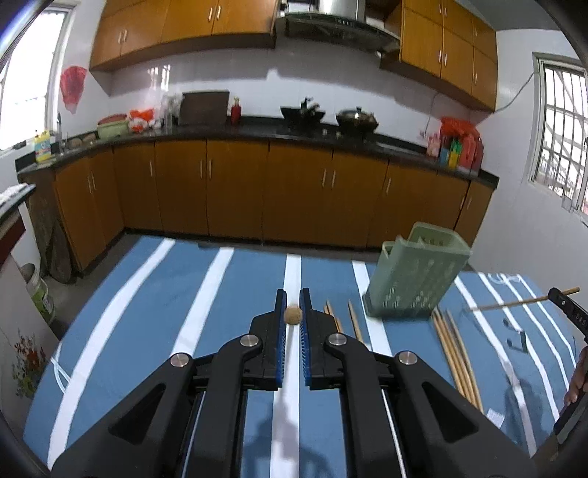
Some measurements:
Find the depth of the blue striped tablecloth seen at (147, 313). (in m) Tell me briefly.
Answer:
Its depth is about 0.27 m.
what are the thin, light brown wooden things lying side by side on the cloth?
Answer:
they look like wooden chopsticks
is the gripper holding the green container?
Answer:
no, it isn't
So how far is the spot at pixel (382, 92) from the spot at pixel (124, 199)? (in m) Tell me briefly.
Answer:
About 2.26 m, straight-line.
What's the as-the-crow-flies distance from the blue striped tablecloth seen at (147, 313) to the green holder seen at (417, 278)? (in m) Tell me briefly.
Answer:
Somewhere around 0.40 m.
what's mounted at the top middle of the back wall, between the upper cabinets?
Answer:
it's a metal range hood.
nearer the camera? the green holder seen at (417, 278) or the spot at pixel (124, 199)
Tell me briefly.
Answer:
The nearer one is the green holder seen at (417, 278).
